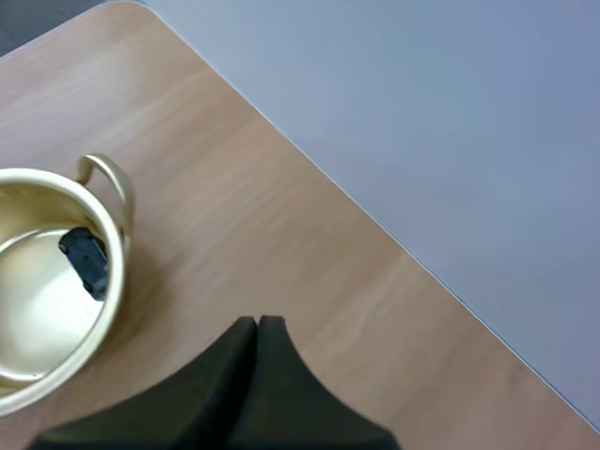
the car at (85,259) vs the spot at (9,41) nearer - the car at (85,259)
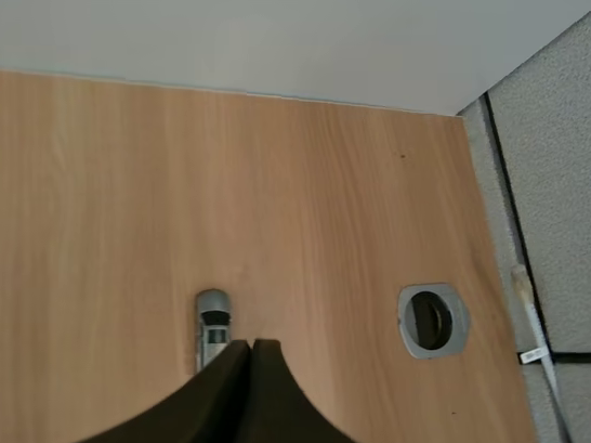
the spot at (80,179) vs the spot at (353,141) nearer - the spot at (80,179)
